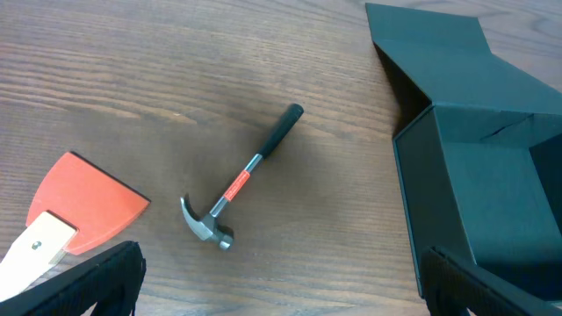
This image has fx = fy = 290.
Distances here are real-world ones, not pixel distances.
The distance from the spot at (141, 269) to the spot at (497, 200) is 15.5 in.
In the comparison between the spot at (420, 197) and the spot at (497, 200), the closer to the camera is the spot at (420, 197).
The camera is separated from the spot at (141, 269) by 3.7 in.
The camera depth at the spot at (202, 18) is 15.1 in.
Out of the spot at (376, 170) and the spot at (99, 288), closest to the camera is the spot at (99, 288).
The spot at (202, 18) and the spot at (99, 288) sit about 15.2 in from each other.
